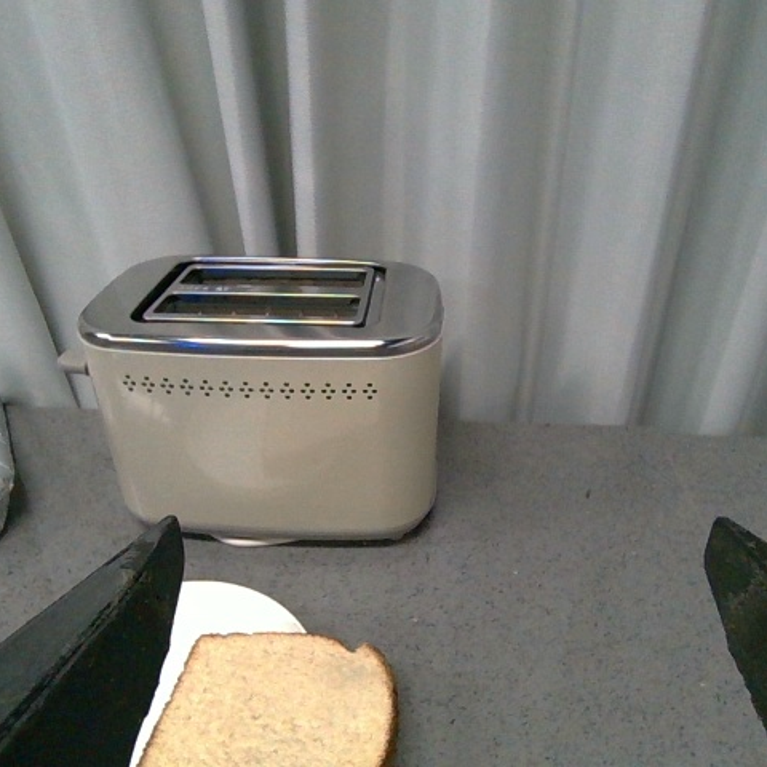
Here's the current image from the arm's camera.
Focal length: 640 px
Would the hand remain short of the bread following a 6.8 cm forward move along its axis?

Yes

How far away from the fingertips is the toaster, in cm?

Around 32.1 cm

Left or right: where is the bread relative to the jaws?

Left

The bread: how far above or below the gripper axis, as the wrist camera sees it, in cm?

Down 25.8 cm

